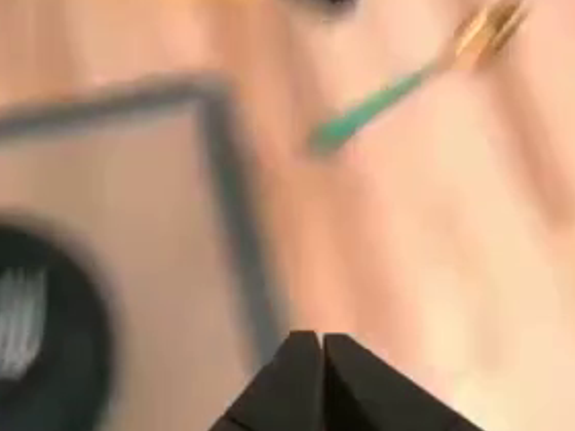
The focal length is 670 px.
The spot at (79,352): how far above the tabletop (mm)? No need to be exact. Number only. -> 24
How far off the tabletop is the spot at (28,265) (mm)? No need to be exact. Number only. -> 48
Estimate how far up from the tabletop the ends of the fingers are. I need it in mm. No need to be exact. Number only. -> 261
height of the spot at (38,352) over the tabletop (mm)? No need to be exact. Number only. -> 19
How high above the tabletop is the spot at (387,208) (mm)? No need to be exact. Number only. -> 0
